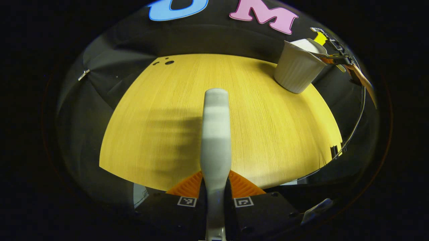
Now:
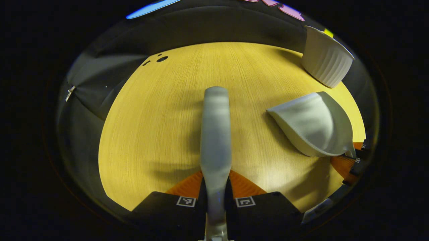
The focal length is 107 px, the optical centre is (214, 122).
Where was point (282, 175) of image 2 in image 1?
[240, 135]
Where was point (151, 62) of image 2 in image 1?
[160, 63]
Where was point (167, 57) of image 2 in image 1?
[173, 61]
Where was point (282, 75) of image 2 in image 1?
[252, 81]
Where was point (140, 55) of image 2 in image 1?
[151, 55]
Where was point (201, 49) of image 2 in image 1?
[200, 59]
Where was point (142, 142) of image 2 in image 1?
[154, 112]
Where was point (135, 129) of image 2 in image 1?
[149, 105]
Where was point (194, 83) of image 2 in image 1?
[192, 82]
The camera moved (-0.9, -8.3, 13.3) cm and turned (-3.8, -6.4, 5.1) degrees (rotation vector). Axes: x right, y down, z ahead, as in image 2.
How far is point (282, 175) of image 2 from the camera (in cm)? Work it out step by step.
In image 1: (240, 135)
Lens distortion: too large to triangulate
Depth ~ 12.7 cm
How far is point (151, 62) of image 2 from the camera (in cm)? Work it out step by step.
In image 1: (160, 63)
Lens distortion: too large to triangulate
Depth ~ 34.1 cm
